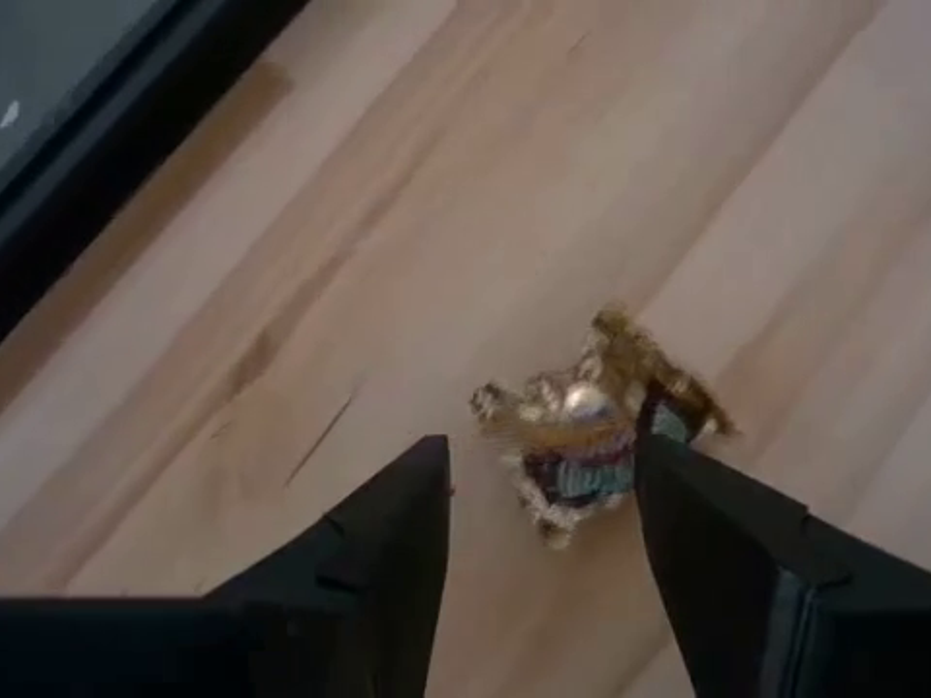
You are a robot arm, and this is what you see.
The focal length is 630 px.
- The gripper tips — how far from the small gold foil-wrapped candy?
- about 0.8 in
